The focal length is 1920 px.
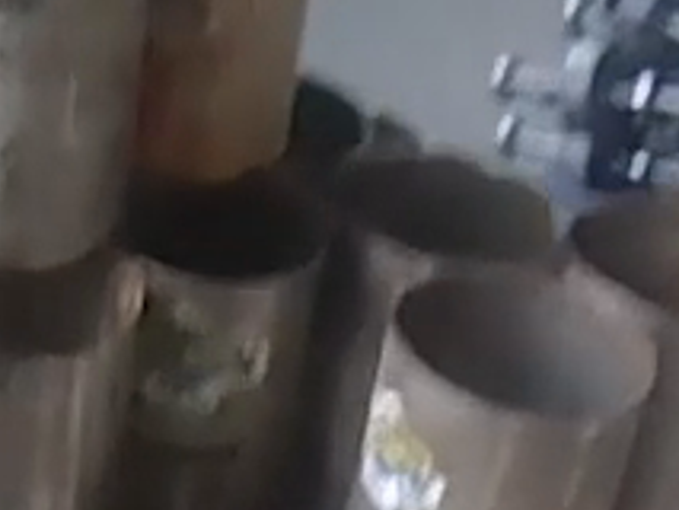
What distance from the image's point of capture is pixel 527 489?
2.183 ft

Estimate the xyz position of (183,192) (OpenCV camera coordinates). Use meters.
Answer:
(-0.061, -0.024, 0.746)

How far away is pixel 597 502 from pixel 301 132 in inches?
7.71

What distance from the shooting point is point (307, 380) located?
2.417 ft

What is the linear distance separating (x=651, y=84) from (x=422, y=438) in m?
0.870

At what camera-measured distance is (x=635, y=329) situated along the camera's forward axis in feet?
2.262

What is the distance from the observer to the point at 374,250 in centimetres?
72.7

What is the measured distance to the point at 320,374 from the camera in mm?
735

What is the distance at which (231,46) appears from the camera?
704 millimetres

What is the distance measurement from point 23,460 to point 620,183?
0.942m

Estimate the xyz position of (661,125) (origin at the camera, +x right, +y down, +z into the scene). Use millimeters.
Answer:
(244, -99, 1502)

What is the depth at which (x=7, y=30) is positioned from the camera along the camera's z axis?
2.055 feet

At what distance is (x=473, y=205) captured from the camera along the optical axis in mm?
765

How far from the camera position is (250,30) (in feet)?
2.298

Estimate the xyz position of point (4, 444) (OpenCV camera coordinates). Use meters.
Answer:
(-0.116, 0.066, 0.655)

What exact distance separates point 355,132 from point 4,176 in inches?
7.43
